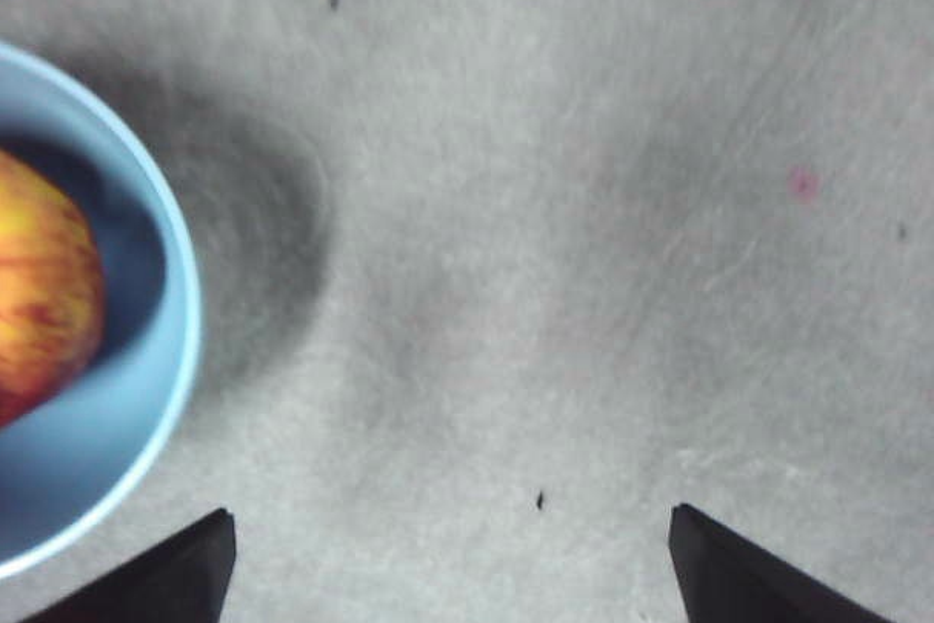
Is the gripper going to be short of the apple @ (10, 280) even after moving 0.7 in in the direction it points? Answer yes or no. yes
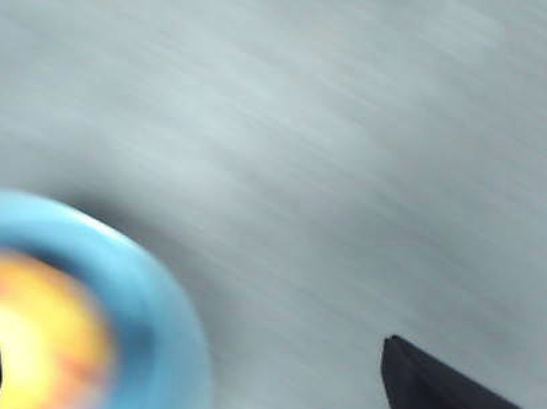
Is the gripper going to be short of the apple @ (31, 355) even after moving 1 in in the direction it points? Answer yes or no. yes
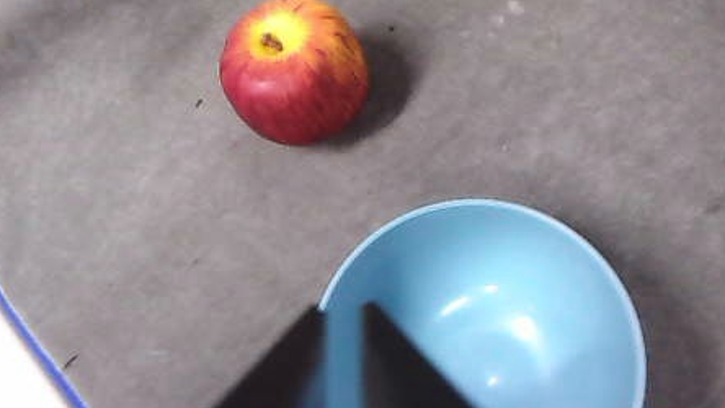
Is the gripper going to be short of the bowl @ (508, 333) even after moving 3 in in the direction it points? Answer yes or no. yes
